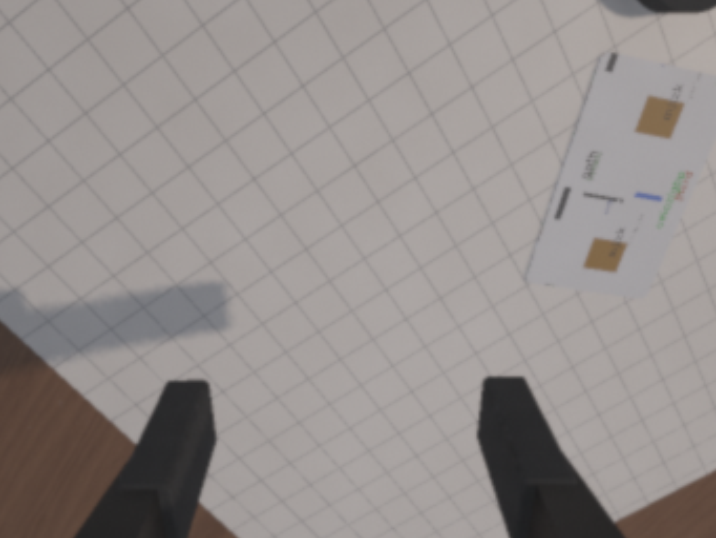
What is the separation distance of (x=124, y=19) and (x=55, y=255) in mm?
84

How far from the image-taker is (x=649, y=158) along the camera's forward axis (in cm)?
21.9

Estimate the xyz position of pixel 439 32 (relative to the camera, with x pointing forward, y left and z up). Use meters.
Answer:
(0.195, -0.026, 0.076)

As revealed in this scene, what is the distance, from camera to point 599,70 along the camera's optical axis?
0.205 m

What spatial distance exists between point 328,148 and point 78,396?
0.140m

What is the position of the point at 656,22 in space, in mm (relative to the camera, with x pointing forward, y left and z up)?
(202, -99, 82)

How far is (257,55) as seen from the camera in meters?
0.191

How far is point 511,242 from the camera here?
22.7 centimetres

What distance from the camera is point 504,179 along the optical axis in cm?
21.7

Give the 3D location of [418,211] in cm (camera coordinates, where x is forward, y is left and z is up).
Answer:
(21.8, -2.2, 2.1)

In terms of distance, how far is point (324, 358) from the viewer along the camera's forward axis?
23.7cm

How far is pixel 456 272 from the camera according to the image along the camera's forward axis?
229mm

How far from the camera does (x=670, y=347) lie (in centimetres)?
25.5

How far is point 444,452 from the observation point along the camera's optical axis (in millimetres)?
263
